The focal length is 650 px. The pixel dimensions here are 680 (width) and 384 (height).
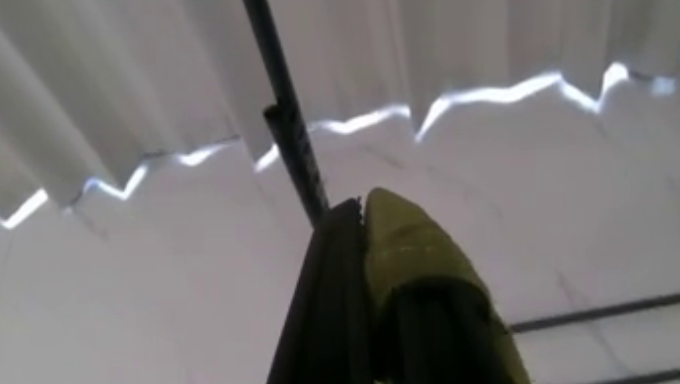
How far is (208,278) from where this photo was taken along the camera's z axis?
1.470 metres

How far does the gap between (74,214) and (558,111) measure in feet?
4.136

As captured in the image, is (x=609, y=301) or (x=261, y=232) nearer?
(x=609, y=301)

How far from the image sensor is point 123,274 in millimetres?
1524

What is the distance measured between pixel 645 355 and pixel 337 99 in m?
0.902

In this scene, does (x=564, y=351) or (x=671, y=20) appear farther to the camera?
(x=671, y=20)

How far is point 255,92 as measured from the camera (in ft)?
5.055

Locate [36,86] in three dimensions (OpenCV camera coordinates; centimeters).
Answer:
(-68.3, -23.9, 142.4)

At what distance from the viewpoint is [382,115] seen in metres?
1.665

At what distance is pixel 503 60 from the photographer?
5.147ft

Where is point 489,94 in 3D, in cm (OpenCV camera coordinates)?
(37.4, -24.3, 164.0)

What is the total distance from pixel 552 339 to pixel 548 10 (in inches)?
29.09

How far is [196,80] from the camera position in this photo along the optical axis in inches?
60.55

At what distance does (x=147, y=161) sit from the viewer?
68.06 inches

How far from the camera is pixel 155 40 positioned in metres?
1.435

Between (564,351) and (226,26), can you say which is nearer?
(564,351)

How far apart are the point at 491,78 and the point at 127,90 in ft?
2.924

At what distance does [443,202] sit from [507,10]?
1.464 feet

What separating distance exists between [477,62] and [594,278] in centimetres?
59.3

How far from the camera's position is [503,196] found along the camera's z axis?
145.5 cm

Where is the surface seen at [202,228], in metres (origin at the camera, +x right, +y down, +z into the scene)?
(-0.338, 0.091, 1.565)
